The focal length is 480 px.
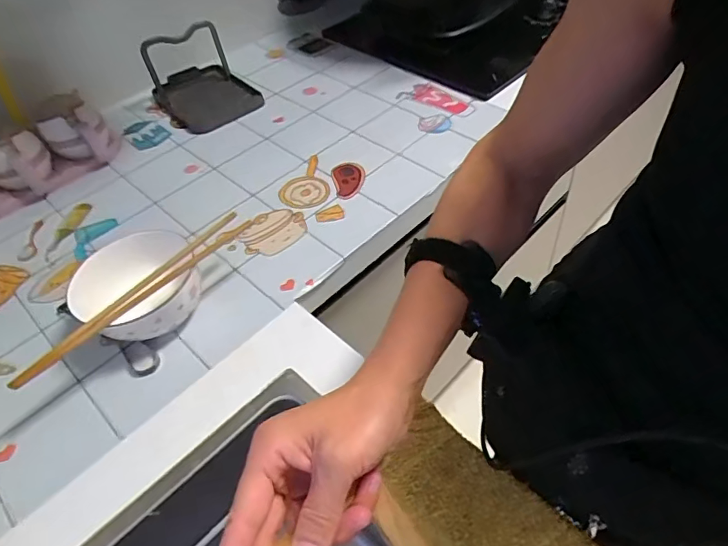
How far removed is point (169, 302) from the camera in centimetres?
51.3

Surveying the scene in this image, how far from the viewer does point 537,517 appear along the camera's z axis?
1.257ft

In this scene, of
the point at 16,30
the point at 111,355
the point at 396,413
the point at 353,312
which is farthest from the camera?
the point at 16,30

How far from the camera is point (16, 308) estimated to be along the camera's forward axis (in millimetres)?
626

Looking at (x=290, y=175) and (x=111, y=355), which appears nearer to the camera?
(x=111, y=355)

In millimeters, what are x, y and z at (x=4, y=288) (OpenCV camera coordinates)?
(-448, 19, 647)

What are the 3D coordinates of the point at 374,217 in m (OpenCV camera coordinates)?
(0.015, -0.075, 0.642)

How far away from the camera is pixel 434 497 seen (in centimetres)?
40.5

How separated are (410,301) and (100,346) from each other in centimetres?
40.9

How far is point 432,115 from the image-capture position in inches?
30.93

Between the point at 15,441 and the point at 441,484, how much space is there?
16.75 inches

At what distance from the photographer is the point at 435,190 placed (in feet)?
2.20

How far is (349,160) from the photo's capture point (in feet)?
2.41

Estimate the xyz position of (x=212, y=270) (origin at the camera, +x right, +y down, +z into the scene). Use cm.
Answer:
(-18.6, -0.4, 61.5)

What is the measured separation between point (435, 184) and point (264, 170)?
27.6cm

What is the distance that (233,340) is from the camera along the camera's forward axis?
56.8 cm

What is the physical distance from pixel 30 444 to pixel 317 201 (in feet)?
1.37

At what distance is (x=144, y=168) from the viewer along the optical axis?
30.81 inches

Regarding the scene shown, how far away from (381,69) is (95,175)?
518 millimetres

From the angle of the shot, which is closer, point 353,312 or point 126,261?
point 126,261

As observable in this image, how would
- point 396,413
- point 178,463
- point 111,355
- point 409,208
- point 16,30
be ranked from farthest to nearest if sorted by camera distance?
1. point 16,30
2. point 409,208
3. point 111,355
4. point 178,463
5. point 396,413

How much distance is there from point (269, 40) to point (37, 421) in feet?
2.76

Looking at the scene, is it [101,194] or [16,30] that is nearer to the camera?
[101,194]
